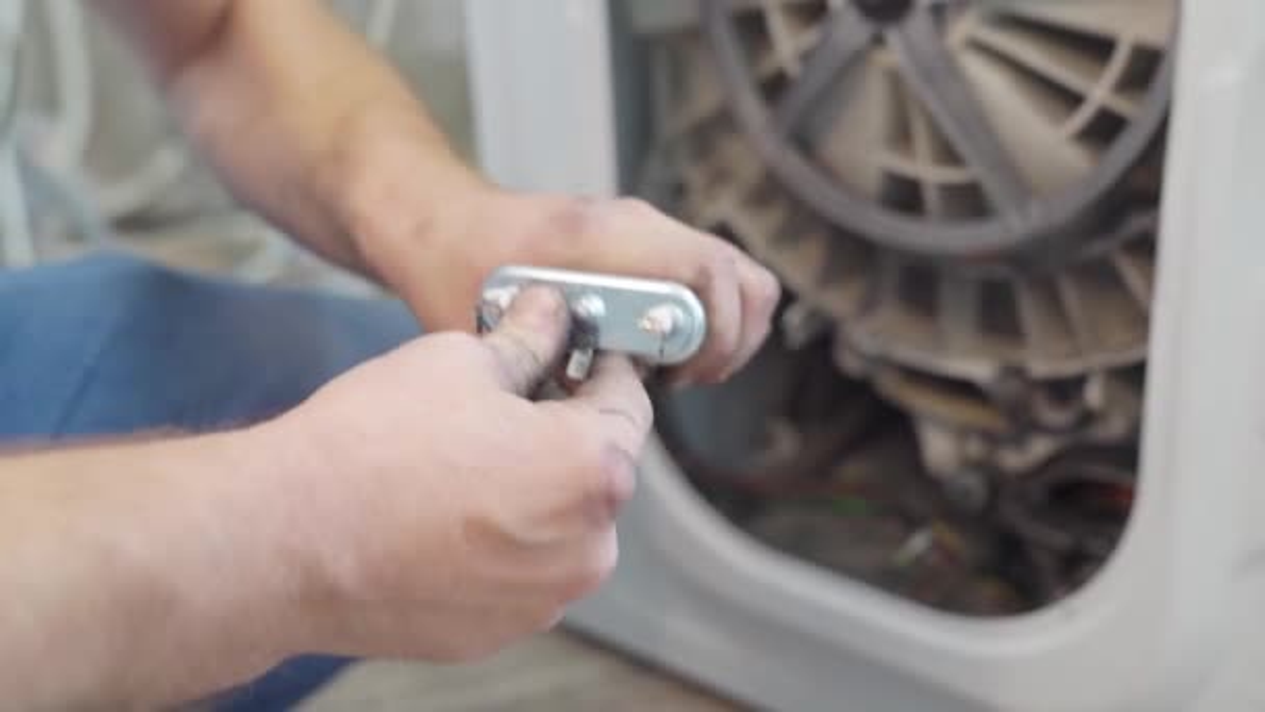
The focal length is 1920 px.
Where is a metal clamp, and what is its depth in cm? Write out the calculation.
Location: (608, 315)
Edge pixels: (483, 292), (706, 332)
Apparent size = sqrt((706 - 483)^2 + (332 - 292)^2) = 227 px
True size: about 8.0 cm
Depth = focal length * true size / apparent size = 1920 * 8.0 / 227 = 67.7 cm
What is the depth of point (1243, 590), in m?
0.790
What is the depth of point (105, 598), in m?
0.550
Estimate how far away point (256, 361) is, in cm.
82.7
